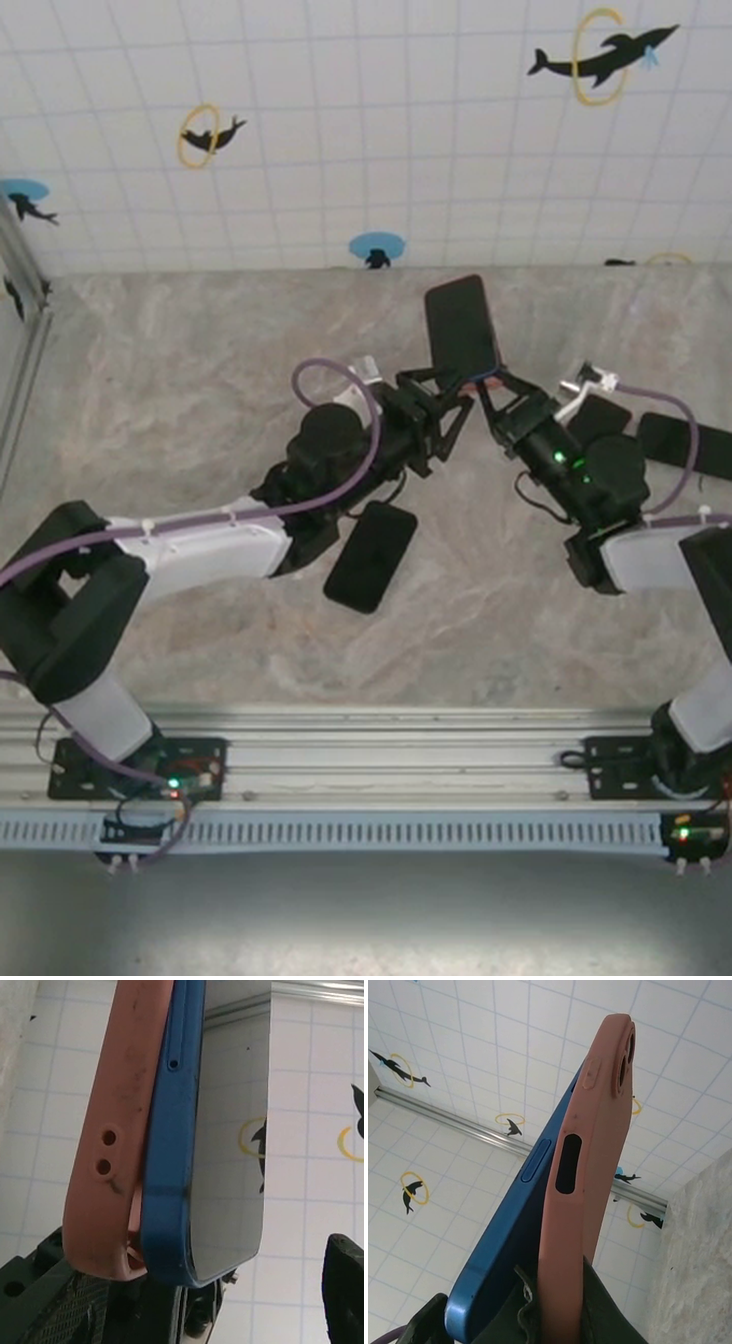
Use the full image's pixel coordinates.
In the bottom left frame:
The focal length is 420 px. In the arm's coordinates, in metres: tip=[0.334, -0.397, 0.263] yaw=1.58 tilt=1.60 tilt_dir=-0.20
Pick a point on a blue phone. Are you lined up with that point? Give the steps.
Blue phone: at (217, 1068)
Where the gripper would land, going straight down: (216, 1258)
Error right in the image ≈ 0.044 m
Error up in the image ≈ -0.011 m (measured in the arm's xy plane; from this camera angle, the point appears above the landing spot)
Image right, in the arm's axes = (cos(yaw), sin(yaw)) = (cos(1.58), sin(1.58)) = (-0.009, 1.000)
Image up, in the arm's axes = (-sin(yaw), cos(yaw)) = (-1.000, -0.009)
Move = error right · image right + error up · image up = 0.044 · (-0.009, 1.000) + (-0.011) · (-1.000, -0.009) = (0.011, 0.044) m
Target = tip + move = (0.334, -0.397) + (0.011, 0.044) = (0.345, -0.353) m
Distance to move = √(0.011² + 0.044²) = 0.045 m
Lined up (within 0.02 m)? 0.045 ≥ 0.02, so no
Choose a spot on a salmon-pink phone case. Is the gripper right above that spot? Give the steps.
Salmon-pink phone case: at (126, 1079)
Where the gripper would land, going straight down: (216, 1258)
Error right in the image ≈ 0.046 m (measured in the arm's xy plane; from this camera angle, the point appears left of the landing spot)
Error up in the image ≈ -0.002 m
Image right, in the arm's axes = (cos(yaw), sin(yaw)) = (cos(1.58), sin(1.58)) = (-0.009, 1.000)
Image up, in the arm's axes = (-sin(yaw), cos(yaw)) = (-1.000, -0.009)
Move = error right · image right + error up · image up = 0.046 · (-0.009, 1.000) + (-0.002) · (-1.000, -0.009) = (0.002, 0.046) m
Target = tip + move = (0.334, -0.397) + (0.002, 0.046) = (0.336, -0.351) m
Distance to move = √(0.002² + 0.046²) = 0.046 m
Lined up (within 0.02 m)? 0.046 ≥ 0.02, so no
